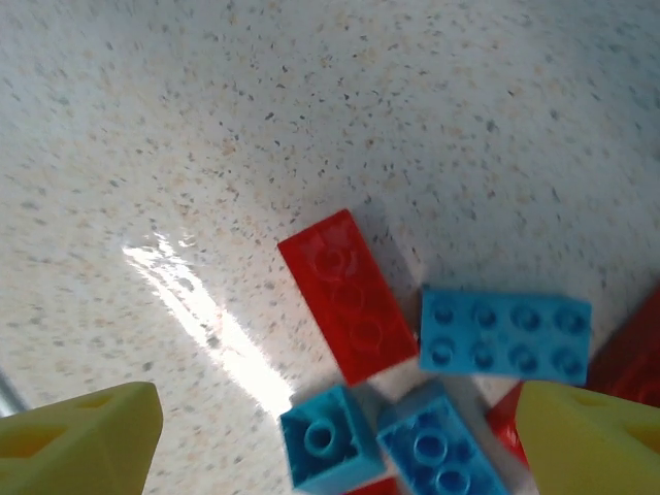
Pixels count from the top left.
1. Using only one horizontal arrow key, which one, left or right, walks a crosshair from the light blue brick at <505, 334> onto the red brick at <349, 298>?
left
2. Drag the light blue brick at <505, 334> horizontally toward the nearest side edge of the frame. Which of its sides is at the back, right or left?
left
